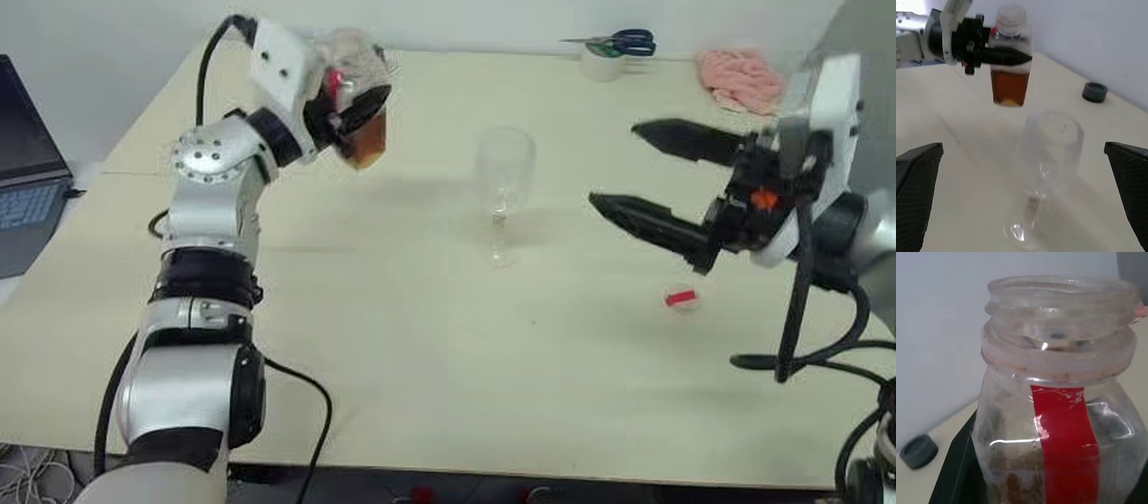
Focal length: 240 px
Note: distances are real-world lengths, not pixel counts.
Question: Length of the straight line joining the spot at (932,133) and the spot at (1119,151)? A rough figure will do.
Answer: They're about 0.43 metres apart.

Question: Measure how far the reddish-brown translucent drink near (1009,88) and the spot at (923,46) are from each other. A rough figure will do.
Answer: Somewhere around 0.14 metres.

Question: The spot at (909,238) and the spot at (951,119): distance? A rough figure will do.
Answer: Just about 0.47 metres.

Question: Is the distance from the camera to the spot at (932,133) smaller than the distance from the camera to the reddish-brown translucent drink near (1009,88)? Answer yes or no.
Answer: no

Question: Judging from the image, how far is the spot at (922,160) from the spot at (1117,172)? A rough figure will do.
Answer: They're about 0.07 metres apart.

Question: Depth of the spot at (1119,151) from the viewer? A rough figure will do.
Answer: Looks like 0.10 metres.

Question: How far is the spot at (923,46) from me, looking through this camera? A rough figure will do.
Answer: I'd say 0.33 metres.

